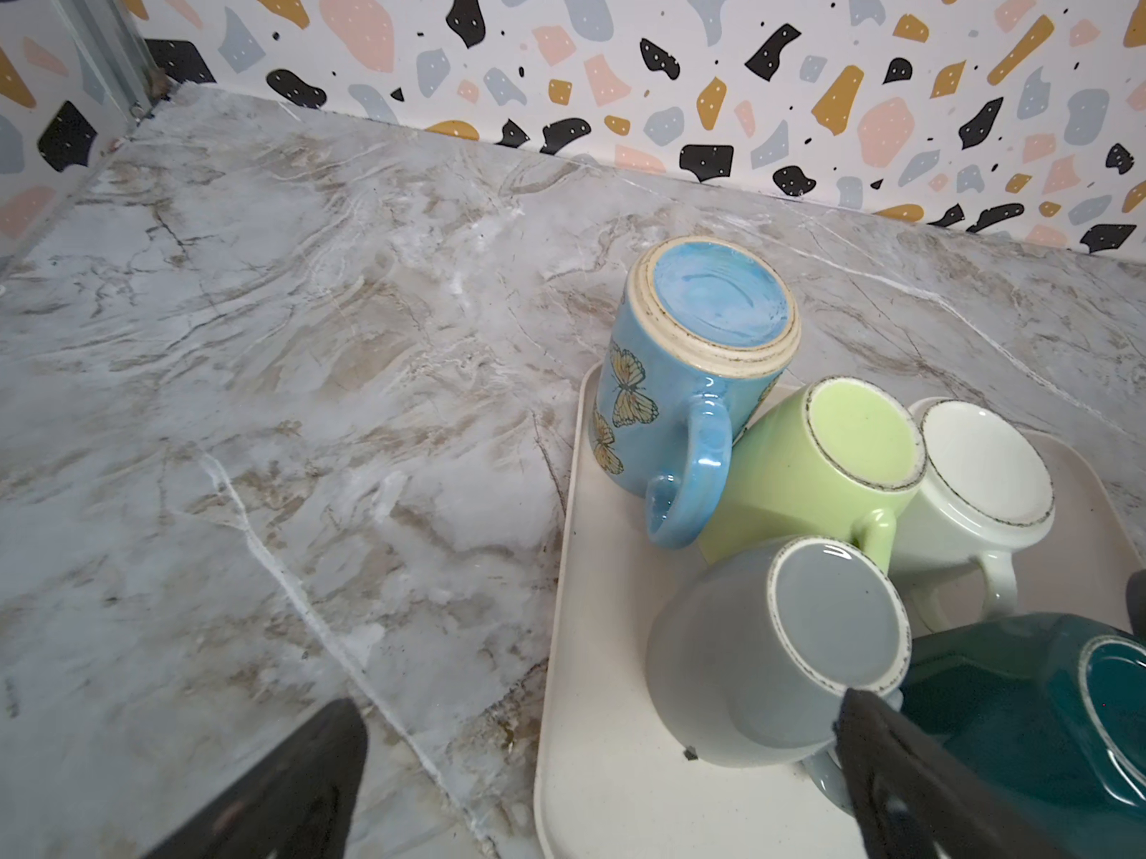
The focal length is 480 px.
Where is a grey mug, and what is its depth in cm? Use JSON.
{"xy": [779, 654], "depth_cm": 15.2}
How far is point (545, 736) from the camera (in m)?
0.211
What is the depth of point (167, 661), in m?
0.209
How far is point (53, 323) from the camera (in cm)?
27.9
